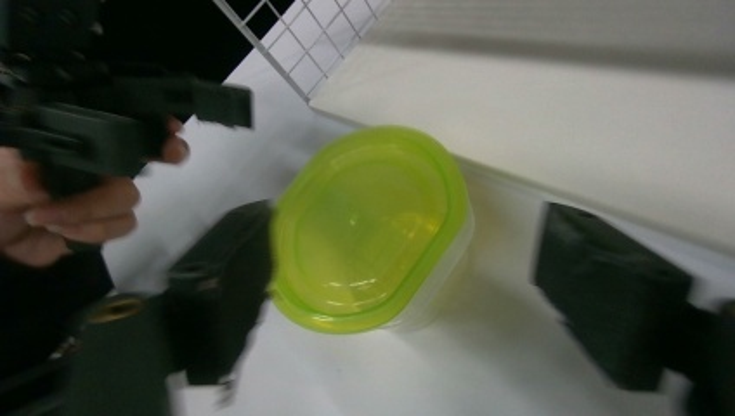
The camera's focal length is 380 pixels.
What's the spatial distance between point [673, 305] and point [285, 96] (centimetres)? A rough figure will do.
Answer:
38
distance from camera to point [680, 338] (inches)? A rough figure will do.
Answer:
3
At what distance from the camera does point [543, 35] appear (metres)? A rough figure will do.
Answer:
0.24
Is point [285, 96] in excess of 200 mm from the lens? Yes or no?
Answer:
yes
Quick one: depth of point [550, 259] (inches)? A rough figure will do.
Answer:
4
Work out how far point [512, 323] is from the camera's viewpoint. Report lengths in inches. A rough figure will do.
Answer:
7
